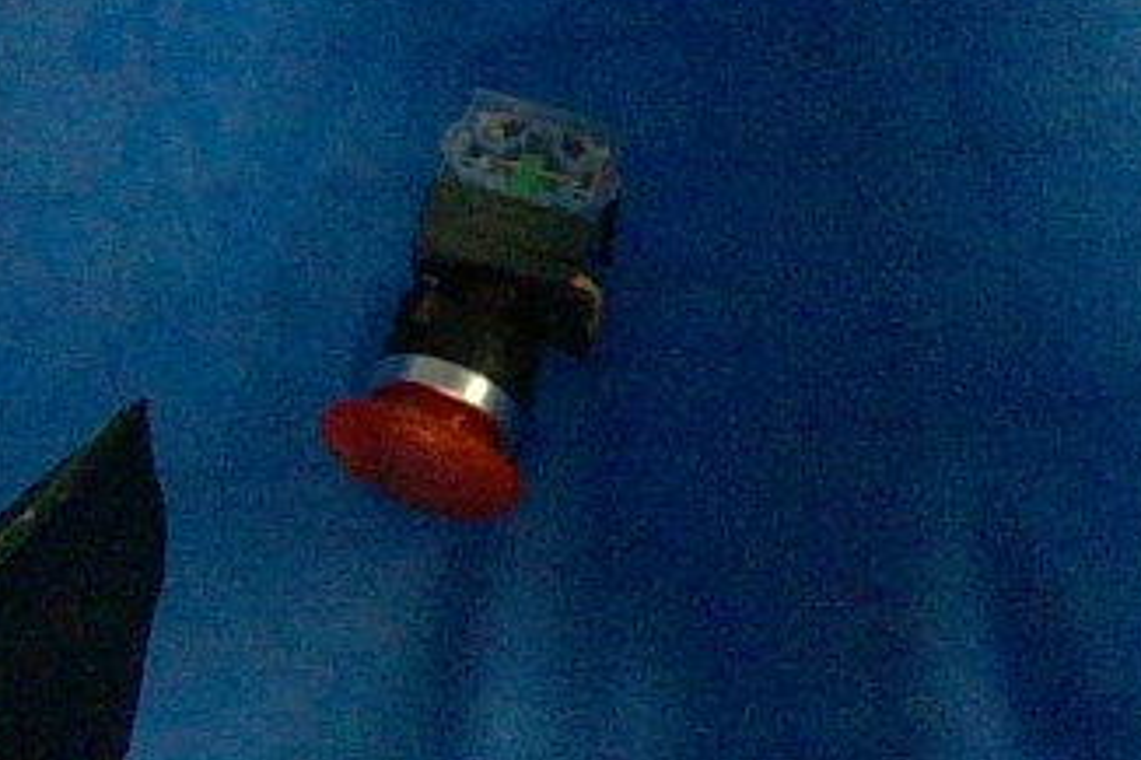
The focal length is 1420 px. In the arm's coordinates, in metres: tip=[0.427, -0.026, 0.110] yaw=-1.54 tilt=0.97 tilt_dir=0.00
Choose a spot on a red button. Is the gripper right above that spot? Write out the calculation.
Red button: at (470, 323)
Going straight down, the gripper lands at: (636, 696)
Offset right in the image ≈ -0.028 m
Offset up in the image ≈ 0.064 m
Image right, in the arm's axes = (cos(yaw), sin(yaw)) = (cos(-1.54), sin(-1.54)) = (0.031, -1.000)
Image up, in the arm's axes = (-sin(yaw), cos(yaw)) = (1.000, 0.031)
Move = offset right × image right + offset up × image up = -0.028 × (0.031, -1.000) + 0.064 × (1.000, 0.031) = (0.063, 0.030) m
Target = tip + move = (0.427, -0.026) + (0.063, 0.030) = (0.490, 0.004) m
Distance to move = √(0.063² + 0.030²) = 0.070 m
Lined up (within 0.02 m)? 0.070 ≥ 0.02, so no
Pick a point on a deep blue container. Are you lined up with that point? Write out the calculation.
Deep blue container: at (925, 183)
Going straight down, the gripper lands at: (636, 696)
Offset right in the image ≈ 0.070 m
Offset up in the image ≈ 0.109 m
Image right, in the arm's axes = (cos(yaw), sin(yaw)) = (cos(-1.54), sin(-1.54)) = (0.031, -1.000)
Image up, in the arm's axes = (-sin(yaw), cos(yaw)) = (1.000, 0.031)
Move = offset right × image right + offset up × image up = 0.070 × (0.031, -1.000) + 0.109 × (1.000, 0.031) = (0.111, -0.067) m
Target = tip + move = (0.427, -0.026) + (0.111, -0.067) = (0.538, -0.093) m
Distance to move = √(0.111² + (-0.067)²) = 0.130 m
Lined up (within 0.02 m)? 0.130 ≥ 0.02, so no
